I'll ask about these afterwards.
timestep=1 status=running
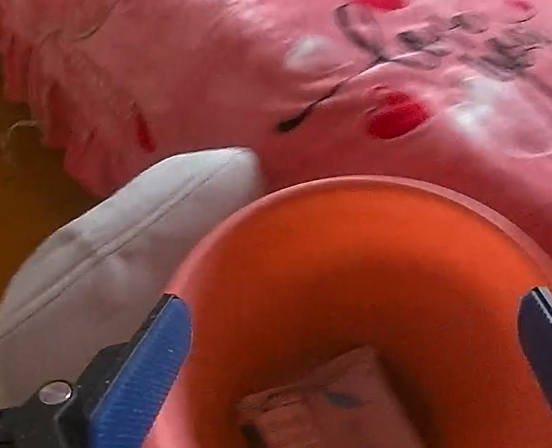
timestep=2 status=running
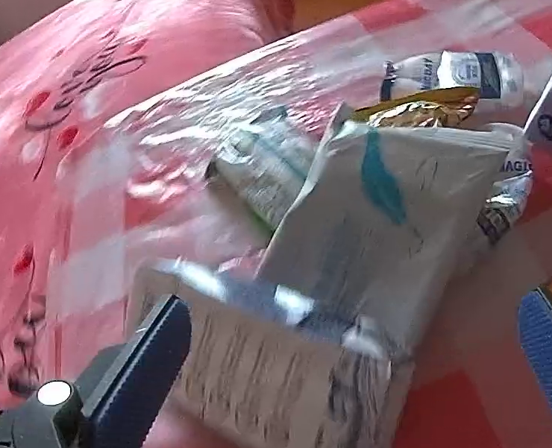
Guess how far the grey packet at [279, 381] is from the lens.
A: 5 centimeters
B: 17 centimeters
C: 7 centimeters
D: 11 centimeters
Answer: B
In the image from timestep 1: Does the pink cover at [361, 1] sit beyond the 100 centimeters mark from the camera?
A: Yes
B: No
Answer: B
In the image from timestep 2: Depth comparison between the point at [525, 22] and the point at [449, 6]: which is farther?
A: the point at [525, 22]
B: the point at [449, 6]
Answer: B
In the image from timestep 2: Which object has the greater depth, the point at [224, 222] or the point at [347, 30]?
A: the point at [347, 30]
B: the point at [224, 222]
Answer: A
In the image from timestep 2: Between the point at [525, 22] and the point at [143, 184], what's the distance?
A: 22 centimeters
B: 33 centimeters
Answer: B
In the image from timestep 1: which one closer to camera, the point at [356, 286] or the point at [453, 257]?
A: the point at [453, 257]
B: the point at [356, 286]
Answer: A
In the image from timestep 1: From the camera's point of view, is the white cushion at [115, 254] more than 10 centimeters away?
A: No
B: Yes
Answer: B
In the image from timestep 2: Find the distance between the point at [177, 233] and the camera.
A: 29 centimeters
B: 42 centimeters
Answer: A
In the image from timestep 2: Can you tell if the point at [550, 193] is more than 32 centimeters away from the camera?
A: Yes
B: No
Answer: B
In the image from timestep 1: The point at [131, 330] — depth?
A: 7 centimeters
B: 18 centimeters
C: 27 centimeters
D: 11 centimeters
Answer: C
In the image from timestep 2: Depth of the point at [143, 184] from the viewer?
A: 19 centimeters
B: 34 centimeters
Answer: B
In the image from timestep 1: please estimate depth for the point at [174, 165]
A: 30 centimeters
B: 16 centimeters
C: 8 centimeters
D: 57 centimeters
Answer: A
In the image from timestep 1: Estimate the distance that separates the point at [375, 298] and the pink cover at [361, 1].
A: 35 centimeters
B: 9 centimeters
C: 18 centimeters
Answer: A
